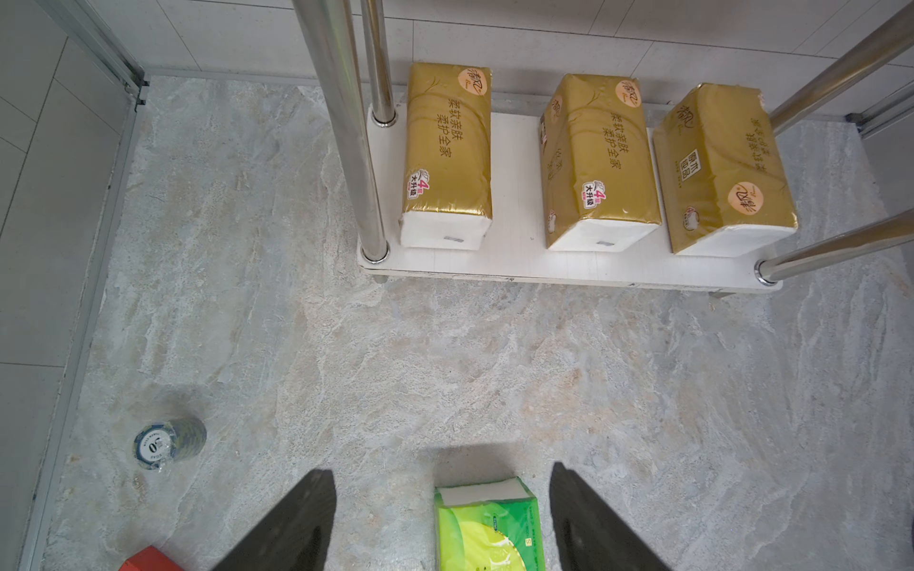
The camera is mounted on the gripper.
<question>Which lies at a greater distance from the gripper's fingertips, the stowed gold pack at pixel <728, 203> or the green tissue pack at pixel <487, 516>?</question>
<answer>the stowed gold pack</answer>
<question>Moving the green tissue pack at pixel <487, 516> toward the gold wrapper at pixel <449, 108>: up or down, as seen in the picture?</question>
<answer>up</answer>
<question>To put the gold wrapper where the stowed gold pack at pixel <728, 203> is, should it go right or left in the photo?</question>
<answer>right</answer>
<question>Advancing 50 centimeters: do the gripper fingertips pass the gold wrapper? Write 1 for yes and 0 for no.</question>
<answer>1</answer>
